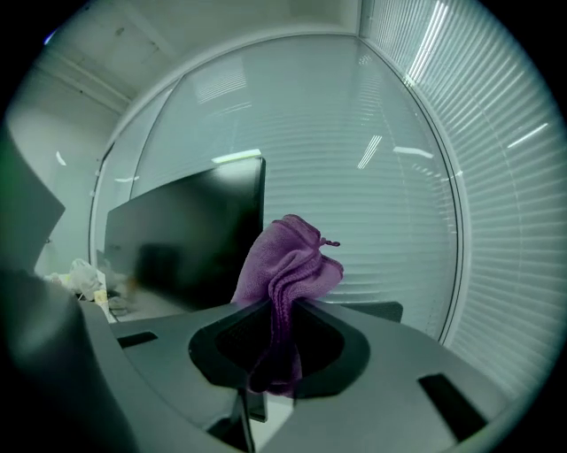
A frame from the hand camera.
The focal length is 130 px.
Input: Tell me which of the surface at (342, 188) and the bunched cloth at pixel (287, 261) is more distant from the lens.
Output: the surface at (342, 188)
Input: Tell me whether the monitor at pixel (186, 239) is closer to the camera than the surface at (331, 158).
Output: yes
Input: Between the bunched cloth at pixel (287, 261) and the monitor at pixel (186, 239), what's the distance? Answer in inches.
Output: approximately 4.7in
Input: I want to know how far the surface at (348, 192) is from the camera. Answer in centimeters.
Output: approximately 27.4cm
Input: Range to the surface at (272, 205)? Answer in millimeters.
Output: approximately 305mm
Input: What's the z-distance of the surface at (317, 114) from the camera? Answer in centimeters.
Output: approximately 30.5cm
